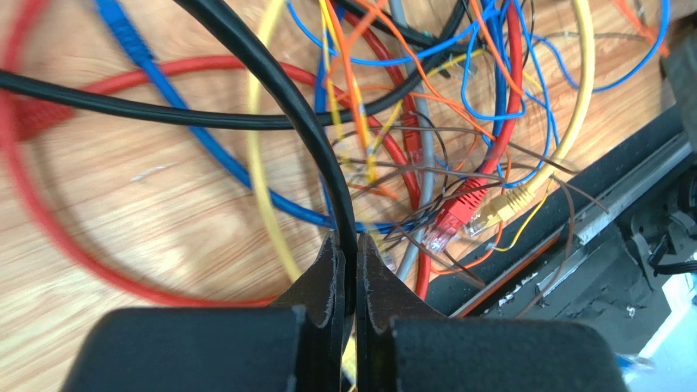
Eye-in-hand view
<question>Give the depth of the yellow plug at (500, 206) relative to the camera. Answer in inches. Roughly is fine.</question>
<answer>It's roughly 8 in from the lens.</answer>
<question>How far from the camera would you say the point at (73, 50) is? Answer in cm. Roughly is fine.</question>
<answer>Maybe 14 cm.</answer>
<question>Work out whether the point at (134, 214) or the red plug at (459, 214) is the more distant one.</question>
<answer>The red plug at (459, 214) is further.</answer>
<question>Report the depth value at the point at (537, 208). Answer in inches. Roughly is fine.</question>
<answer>About 10 in from the camera.</answer>
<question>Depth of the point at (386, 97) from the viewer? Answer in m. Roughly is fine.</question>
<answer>Depth: 0.18 m.</answer>
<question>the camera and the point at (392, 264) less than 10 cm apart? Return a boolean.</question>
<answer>False</answer>
